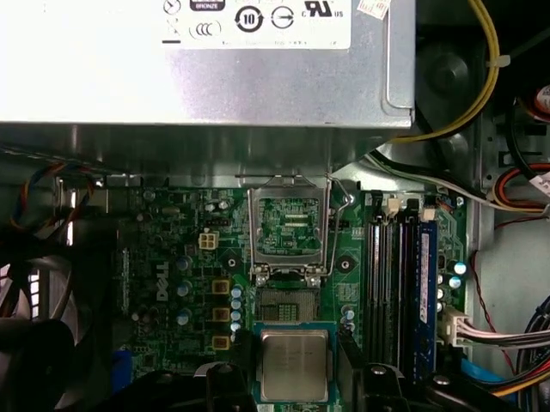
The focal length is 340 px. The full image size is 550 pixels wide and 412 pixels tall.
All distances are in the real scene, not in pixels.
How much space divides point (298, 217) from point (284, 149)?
0.354 ft

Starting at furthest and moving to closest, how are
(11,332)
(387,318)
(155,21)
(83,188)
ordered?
(387,318)
(83,188)
(11,332)
(155,21)

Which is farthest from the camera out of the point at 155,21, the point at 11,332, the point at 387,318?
the point at 387,318

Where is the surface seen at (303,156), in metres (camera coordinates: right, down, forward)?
(0.011, -0.022, 0.138)

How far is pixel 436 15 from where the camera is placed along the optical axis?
0.666 ft

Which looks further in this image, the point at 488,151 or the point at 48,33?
the point at 488,151

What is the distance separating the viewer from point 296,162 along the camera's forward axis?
15.8cm

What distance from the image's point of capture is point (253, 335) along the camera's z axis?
0.15m

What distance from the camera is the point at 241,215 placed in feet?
0.74

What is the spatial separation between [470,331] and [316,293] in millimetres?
92

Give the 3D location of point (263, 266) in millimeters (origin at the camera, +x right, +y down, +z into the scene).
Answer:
(-8, 37, 223)

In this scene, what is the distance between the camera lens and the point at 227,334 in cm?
22.3

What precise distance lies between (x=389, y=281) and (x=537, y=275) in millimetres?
112

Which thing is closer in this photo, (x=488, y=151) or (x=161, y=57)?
(x=161, y=57)

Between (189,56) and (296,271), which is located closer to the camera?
(189,56)

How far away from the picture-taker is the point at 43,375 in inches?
5.01

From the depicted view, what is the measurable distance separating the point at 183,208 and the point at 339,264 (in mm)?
110

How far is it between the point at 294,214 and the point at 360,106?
0.475ft

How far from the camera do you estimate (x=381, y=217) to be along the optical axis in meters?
0.21

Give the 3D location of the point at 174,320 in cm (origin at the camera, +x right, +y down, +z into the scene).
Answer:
(-6.8, 7.4, 22.7)

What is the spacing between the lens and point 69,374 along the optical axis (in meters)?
0.14

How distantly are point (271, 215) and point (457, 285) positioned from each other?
0.419ft

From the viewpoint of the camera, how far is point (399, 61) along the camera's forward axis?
0.08 m
